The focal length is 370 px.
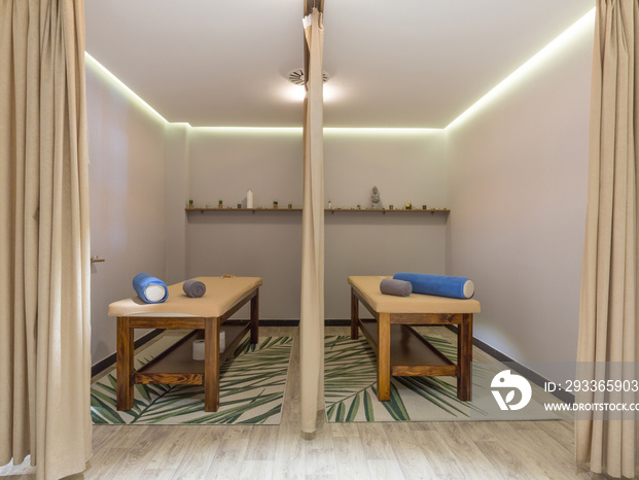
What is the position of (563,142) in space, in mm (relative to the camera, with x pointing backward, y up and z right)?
(-2441, 635, 1588)

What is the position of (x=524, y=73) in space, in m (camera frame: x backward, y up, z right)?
(-2.85, 1.27, 1.56)

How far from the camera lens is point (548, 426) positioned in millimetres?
2015

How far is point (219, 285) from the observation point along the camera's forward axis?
2.91 metres

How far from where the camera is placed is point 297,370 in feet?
9.34

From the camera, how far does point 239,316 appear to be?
14.5ft

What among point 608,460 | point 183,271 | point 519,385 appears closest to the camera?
point 608,460

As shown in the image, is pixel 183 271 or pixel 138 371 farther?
pixel 183 271

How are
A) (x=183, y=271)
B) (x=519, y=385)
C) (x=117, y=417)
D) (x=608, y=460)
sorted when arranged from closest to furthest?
(x=608, y=460) < (x=117, y=417) < (x=519, y=385) < (x=183, y=271)

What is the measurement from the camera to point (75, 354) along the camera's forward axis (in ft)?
4.83

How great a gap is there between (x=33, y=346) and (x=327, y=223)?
3.34 metres

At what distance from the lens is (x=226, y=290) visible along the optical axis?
104 inches

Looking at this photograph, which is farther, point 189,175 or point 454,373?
point 189,175

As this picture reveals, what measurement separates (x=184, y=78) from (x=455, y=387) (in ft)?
10.2

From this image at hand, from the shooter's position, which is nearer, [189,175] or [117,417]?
[117,417]

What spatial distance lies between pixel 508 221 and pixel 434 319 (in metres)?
1.35

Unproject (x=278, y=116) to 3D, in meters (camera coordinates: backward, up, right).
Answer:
(-3.91, 1.32, -0.45)

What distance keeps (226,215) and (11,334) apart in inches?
119

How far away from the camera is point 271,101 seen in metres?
3.45

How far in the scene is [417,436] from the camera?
190 cm

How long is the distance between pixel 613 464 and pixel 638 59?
5.38ft

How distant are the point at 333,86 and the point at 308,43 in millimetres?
1225

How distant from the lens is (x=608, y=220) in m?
1.51
